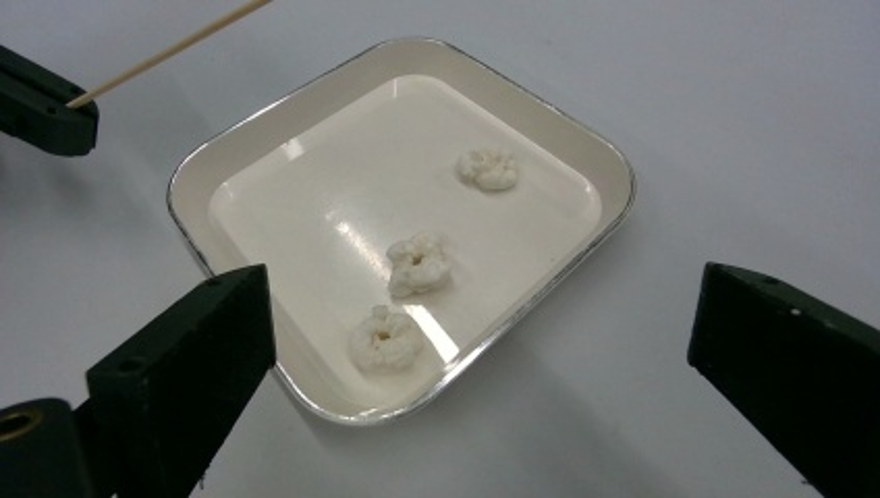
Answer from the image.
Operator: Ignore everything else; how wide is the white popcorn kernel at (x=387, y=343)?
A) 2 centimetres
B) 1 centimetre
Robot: A) 2 centimetres
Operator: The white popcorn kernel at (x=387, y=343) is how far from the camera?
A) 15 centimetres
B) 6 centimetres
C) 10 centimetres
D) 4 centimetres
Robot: A) 15 centimetres
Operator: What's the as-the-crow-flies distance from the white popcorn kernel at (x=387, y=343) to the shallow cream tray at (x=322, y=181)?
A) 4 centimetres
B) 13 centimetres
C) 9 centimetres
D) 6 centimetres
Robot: C) 9 centimetres
